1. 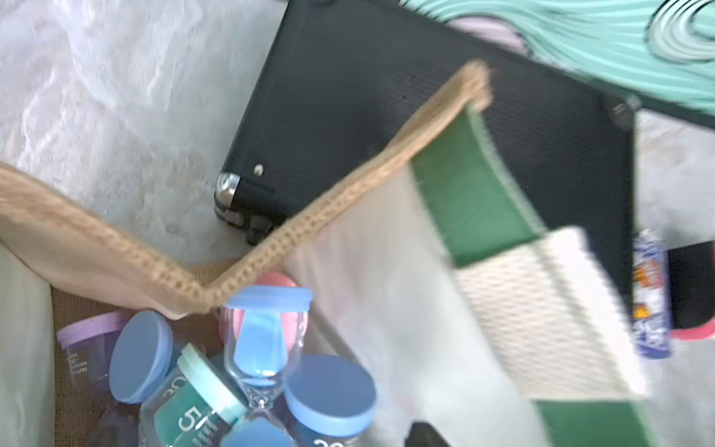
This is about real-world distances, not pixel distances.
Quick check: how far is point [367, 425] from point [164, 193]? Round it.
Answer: Approximately 8 inches.
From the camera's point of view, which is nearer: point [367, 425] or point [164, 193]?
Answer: Point [367, 425].
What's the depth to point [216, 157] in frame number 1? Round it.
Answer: Approximately 13 inches.
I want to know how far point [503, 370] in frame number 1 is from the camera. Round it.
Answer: Approximately 6 inches.
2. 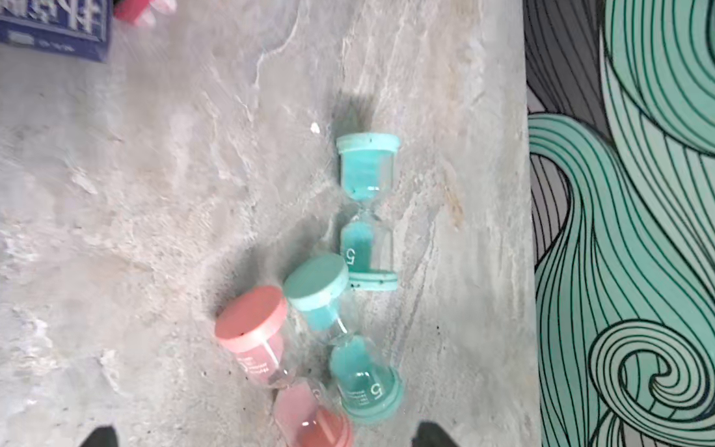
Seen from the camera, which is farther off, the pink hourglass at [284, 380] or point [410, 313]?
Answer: Point [410, 313].
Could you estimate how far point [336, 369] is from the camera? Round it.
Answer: Approximately 12 inches.
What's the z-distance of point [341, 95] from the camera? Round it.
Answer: Approximately 13 inches.
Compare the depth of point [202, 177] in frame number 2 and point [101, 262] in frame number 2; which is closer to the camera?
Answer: Point [101, 262] in frame number 2.
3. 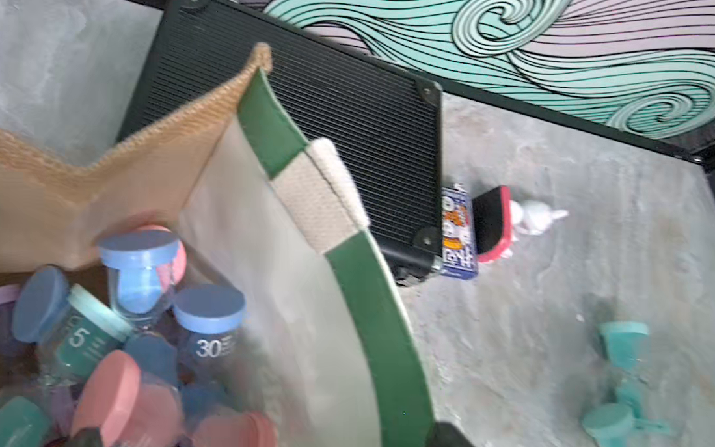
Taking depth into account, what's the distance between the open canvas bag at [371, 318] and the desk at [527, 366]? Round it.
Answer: Approximately 15 inches.
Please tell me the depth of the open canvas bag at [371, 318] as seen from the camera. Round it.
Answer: Approximately 7 inches.
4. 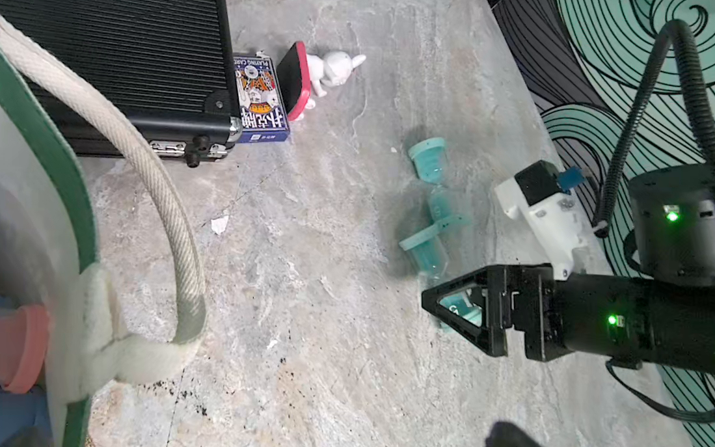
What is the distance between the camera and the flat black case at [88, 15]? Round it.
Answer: Approximately 13 inches.
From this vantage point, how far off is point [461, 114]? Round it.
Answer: Approximately 25 inches.
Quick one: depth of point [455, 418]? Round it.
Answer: Approximately 19 inches.
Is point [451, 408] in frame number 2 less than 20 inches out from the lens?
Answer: Yes.
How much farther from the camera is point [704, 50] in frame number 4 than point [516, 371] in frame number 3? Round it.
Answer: 6 inches.
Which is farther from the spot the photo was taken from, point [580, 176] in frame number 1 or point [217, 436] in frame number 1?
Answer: Point [580, 176] in frame number 1.
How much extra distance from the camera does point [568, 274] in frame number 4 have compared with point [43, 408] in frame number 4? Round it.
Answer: Approximately 7 inches.
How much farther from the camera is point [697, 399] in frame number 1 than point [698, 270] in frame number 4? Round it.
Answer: 5 inches.
